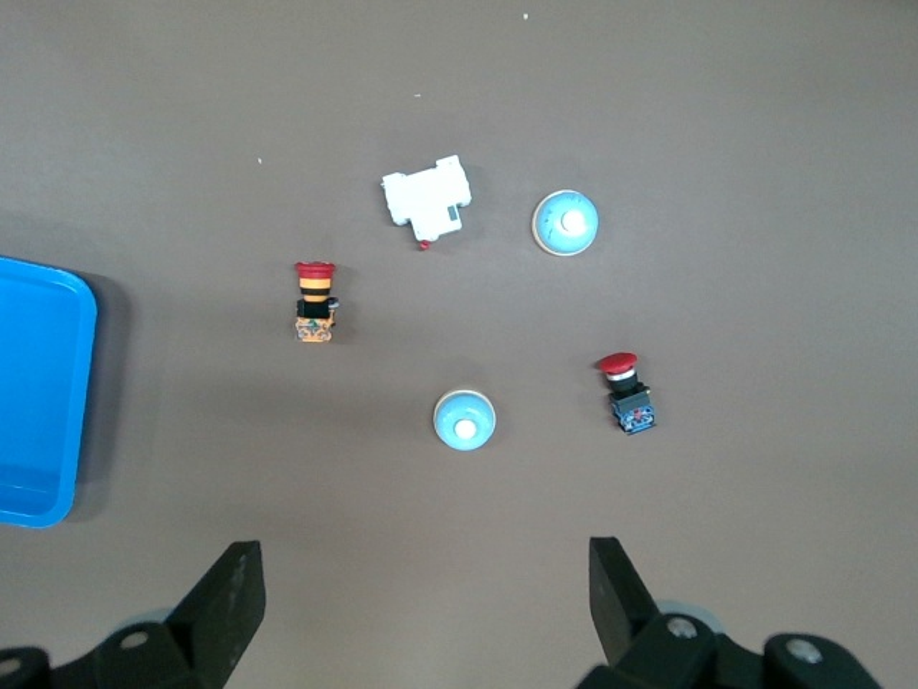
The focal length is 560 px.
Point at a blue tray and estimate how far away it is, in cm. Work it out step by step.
Position in the image: (46, 302)
Edges: (48, 267), (48, 526)
Size in pixels = 526 - 267 = 259 px
Physical size: about 25.9 cm
Distance = focal length * physical size / size in pixels = 560 * 25.9 / 259 = 56.0 cm
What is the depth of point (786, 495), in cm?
60.5
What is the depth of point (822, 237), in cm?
56.6
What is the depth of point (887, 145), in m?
0.555
